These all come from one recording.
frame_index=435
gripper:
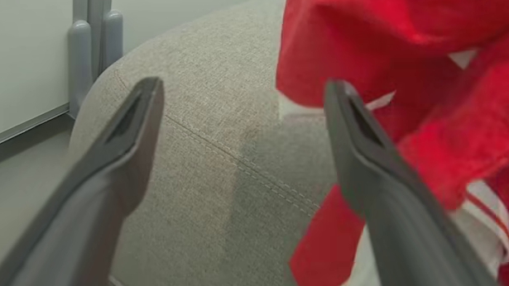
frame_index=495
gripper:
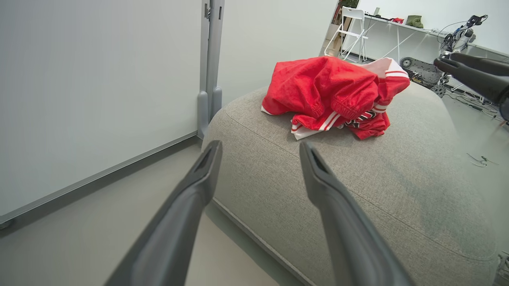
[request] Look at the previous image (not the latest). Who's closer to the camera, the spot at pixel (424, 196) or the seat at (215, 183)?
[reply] the spot at pixel (424, 196)
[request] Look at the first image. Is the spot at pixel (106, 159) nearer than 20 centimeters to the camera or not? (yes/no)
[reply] yes
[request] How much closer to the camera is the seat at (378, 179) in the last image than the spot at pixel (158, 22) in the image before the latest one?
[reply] 49.2 centimeters
